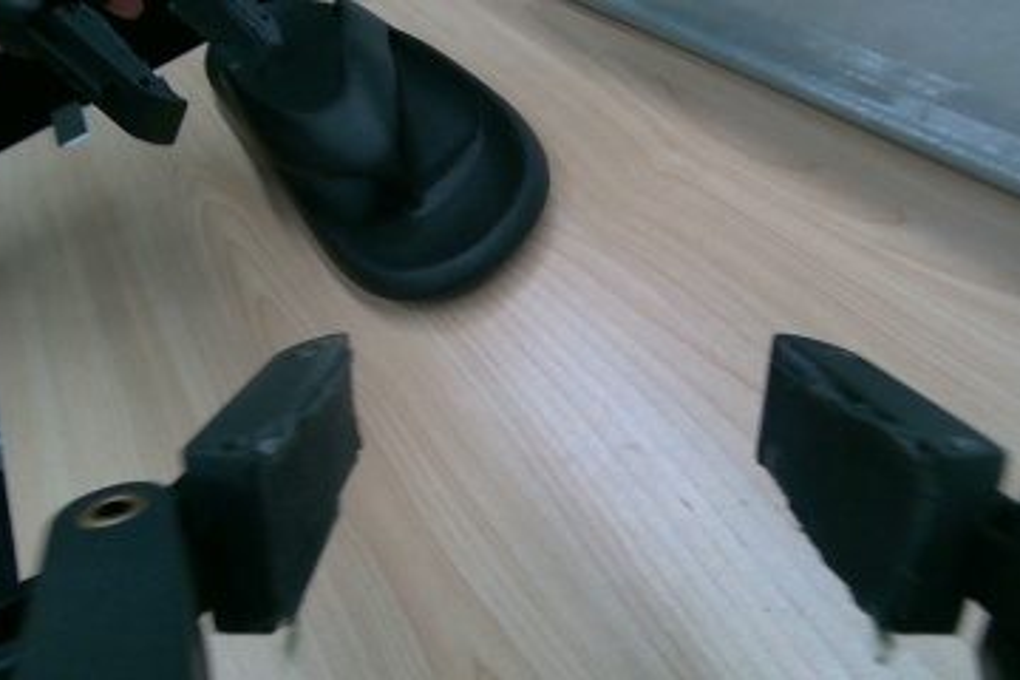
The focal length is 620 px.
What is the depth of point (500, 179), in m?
0.27
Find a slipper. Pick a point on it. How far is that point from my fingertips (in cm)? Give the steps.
Where the fingertips would meet: at (557, 375), depth ≈ 11.2 cm
Slipper: at (403, 151), depth ≈ 27.0 cm
Forward = object depth - fingertip depth = 27.0 - 11.2 = 15.8 cm
Right of the fingertips ≈ -5.5 cm
Down from the fingertips ≈ -8.9 cm
Straight-line distance = sqrt(forward^2 + right^2 + down^2) = sqrt(15.8^2 + (-5.5)^2 + (-8.9)^2) = 18.9 cm
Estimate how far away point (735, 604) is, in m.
0.18
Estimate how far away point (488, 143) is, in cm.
28.6
